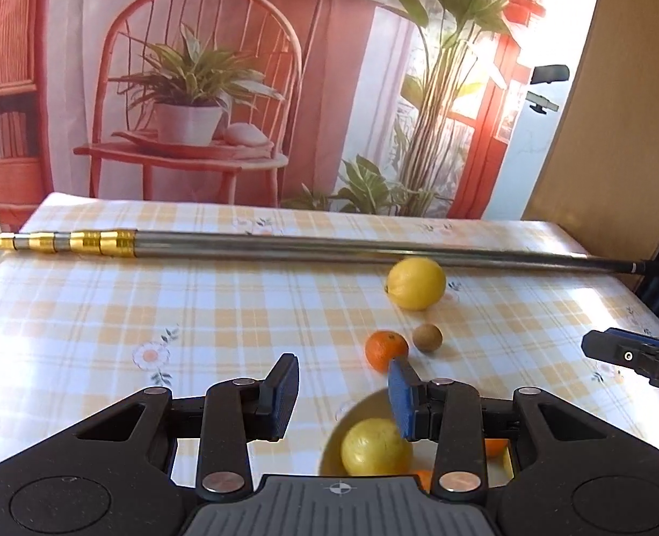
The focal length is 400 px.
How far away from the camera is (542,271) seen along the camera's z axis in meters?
0.54

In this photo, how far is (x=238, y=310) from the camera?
0.37 m

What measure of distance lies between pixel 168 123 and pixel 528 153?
3.753ft

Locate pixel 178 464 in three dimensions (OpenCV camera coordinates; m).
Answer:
(-0.102, 0.131, 0.232)

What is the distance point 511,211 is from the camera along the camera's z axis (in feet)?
3.27

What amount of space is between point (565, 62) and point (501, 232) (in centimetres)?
63.1

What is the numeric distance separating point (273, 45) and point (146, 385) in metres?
0.63

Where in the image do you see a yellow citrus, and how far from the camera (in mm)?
(376, 447), 225 mm

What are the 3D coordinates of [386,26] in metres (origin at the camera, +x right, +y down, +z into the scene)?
(0.106, -0.463, 0.665)

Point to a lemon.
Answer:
(416, 283)

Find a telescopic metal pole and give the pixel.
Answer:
(295, 249)

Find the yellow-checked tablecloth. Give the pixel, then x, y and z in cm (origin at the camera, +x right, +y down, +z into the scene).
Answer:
(80, 324), at (-22.3, 5.1, 30.8)

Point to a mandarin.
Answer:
[386, 350]

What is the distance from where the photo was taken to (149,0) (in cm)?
56.0

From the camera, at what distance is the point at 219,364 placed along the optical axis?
31.3cm

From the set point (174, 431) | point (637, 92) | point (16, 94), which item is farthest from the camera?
point (16, 94)

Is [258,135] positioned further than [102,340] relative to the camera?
Yes

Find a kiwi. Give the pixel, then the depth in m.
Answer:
(427, 336), 0.359 m

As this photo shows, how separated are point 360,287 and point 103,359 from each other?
268mm

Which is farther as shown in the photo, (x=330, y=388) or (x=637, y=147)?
(x=637, y=147)

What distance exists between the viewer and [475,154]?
84.5 cm

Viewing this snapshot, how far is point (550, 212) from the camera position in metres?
0.75

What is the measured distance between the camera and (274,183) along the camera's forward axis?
839 millimetres
